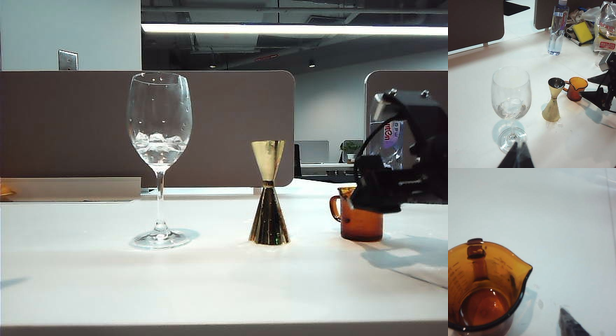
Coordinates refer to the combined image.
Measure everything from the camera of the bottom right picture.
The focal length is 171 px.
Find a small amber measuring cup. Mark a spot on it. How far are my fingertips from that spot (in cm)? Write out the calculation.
Where the fingertips would meet: pixel (492, 311), depth ≈ 9.6 cm
Small amber measuring cup: pixel (475, 283), depth ≈ 15.1 cm
Ahead = object depth − fingertip depth = 15.1 − 9.6 = 5.5 cm
Right of the fingertips ≈ -2.0 cm
Down from the fingertips ≈ -0.3 cm
Total distance = √(ahead² + right² + down²) = √(5.5² + (-2.0)² + (-0.3)²) = 5.9 cm
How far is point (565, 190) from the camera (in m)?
0.28
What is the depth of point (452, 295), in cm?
12.6
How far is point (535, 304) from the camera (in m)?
0.15
